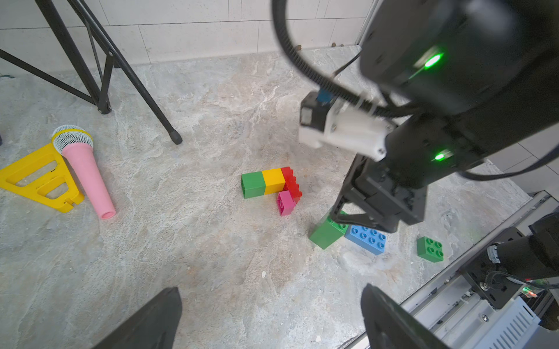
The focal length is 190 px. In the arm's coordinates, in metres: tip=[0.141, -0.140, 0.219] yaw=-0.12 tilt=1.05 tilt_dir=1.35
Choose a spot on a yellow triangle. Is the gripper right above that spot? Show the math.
Yellow triangle: pixel (68, 185)
Going straight down, the gripper lands at: (247, 309)
Error right in the picture ≈ -0.292 m
Error up in the picture ≈ 0.157 m
Picture right, in the arm's axes = (cos(yaw), sin(yaw)) = (cos(-0.12), sin(-0.12)) = (0.993, -0.120)
Picture up, in the arm's axes = (-sin(yaw), cos(yaw)) = (0.120, 0.993)
Move = error right × picture right + error up × picture up = -0.292 × (0.993, -0.120) + 0.157 × (0.120, 0.993) = (-0.271, 0.191) m
Goal = tip + move = (0.141, -0.140) + (-0.271, 0.191) = (-0.130, 0.051) m
Length of the move = √((-0.271)² + 0.191²) = 0.332 m
Lined up (within 0.02 m)? 0.332 ≥ 0.02, so no
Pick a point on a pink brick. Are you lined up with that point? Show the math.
Pink brick: pixel (285, 203)
Going straight down, the gripper lands at: (247, 309)
Error right in the picture ≈ 0.054 m
Error up in the picture ≈ 0.145 m
Picture right, in the arm's axes = (cos(yaw), sin(yaw)) = (cos(-0.12), sin(-0.12)) = (0.993, -0.120)
Picture up, in the arm's axes = (-sin(yaw), cos(yaw)) = (0.120, 0.993)
Move = error right × picture right + error up × picture up = 0.054 × (0.993, -0.120) + 0.145 × (0.120, 0.993) = (0.071, 0.138) m
Goal = tip + move = (0.141, -0.140) + (0.071, 0.138) = (0.212, -0.002) m
Length of the move = √(0.071² + 0.138²) = 0.155 m
Lined up (within 0.02 m)? 0.155 ≥ 0.02, so no
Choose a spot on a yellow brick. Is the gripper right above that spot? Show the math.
Yellow brick: pixel (273, 181)
Going straight down, the gripper lands at: (247, 309)
Error right in the picture ≈ 0.034 m
Error up in the picture ≈ 0.182 m
Picture right, in the arm's axes = (cos(yaw), sin(yaw)) = (cos(-0.12), sin(-0.12)) = (0.993, -0.120)
Picture up, in the arm's axes = (-sin(yaw), cos(yaw)) = (0.120, 0.993)
Move = error right × picture right + error up × picture up = 0.034 × (0.993, -0.120) + 0.182 × (0.120, 0.993) = (0.056, 0.177) m
Goal = tip + move = (0.141, -0.140) + (0.056, 0.177) = (0.197, 0.037) m
Length of the move = √(0.056² + 0.177²) = 0.186 m
Lined up (within 0.02 m)? 0.186 ≥ 0.02, so no
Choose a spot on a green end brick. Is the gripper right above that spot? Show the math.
Green end brick: pixel (252, 185)
Going straight down, the gripper lands at: (247, 309)
Error right in the picture ≈ -0.004 m
Error up in the picture ≈ 0.173 m
Picture right, in the arm's axes = (cos(yaw), sin(yaw)) = (cos(-0.12), sin(-0.12)) = (0.993, -0.120)
Picture up, in the arm's axes = (-sin(yaw), cos(yaw)) = (0.120, 0.993)
Move = error right × picture right + error up × picture up = -0.004 × (0.993, -0.120) + 0.173 × (0.120, 0.993) = (0.017, 0.172) m
Goal = tip + move = (0.141, -0.140) + (0.017, 0.172) = (0.158, 0.032) m
Length of the move = √(0.017² + 0.172²) = 0.173 m
Lined up (within 0.02 m)? 0.173 ≥ 0.02, so no
